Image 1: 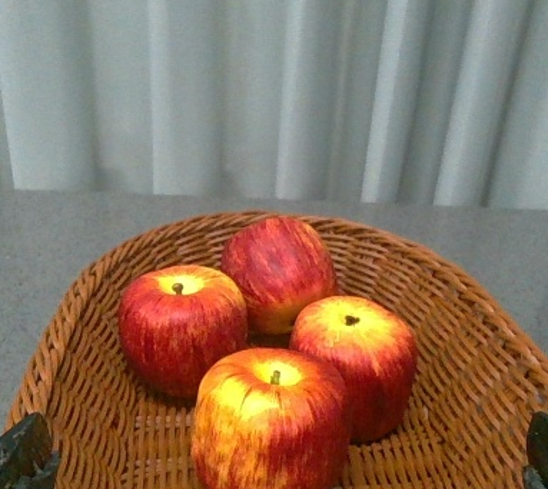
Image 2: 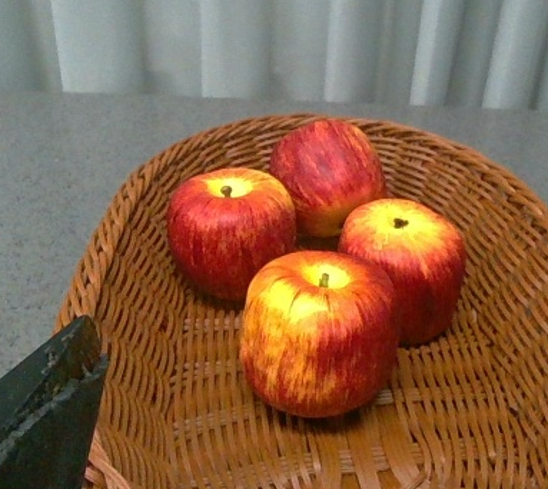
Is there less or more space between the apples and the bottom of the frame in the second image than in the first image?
more
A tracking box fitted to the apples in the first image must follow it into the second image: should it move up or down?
up
